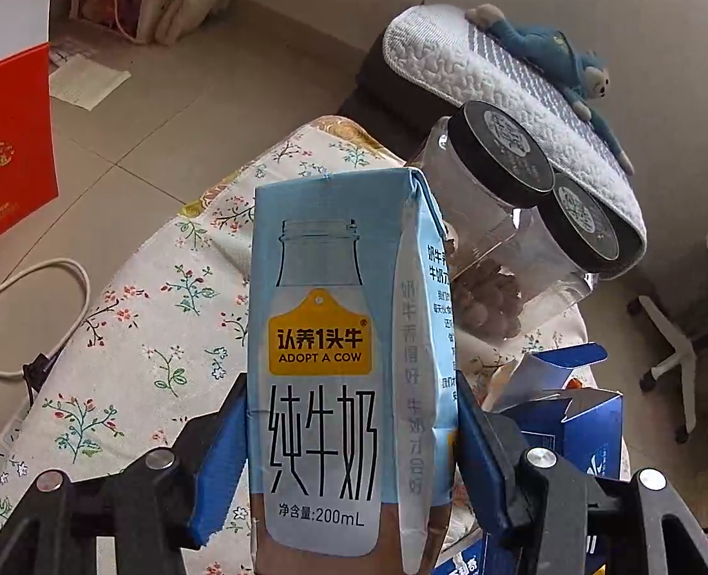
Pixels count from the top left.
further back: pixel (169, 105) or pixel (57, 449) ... Pixel (169, 105).
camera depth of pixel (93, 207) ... 53.1 centimetres.
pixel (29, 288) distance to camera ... 42.3 centimetres.
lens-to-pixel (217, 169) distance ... 68.7 centimetres.
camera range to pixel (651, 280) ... 129.0 centimetres.
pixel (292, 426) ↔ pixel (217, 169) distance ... 68.5 centimetres.
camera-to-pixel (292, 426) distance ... 9.7 centimetres.
